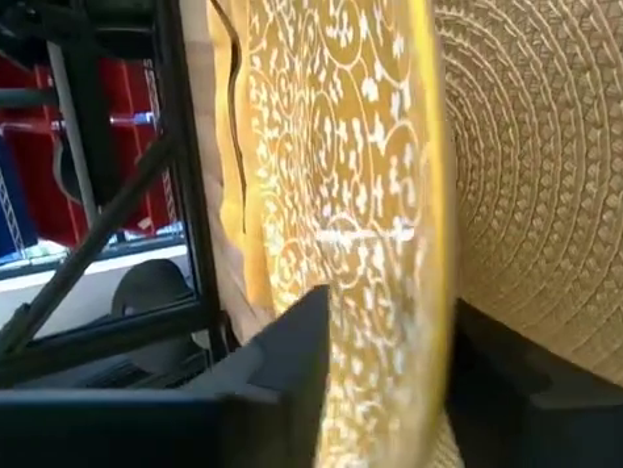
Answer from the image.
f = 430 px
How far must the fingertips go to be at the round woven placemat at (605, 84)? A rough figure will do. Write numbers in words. Three inches
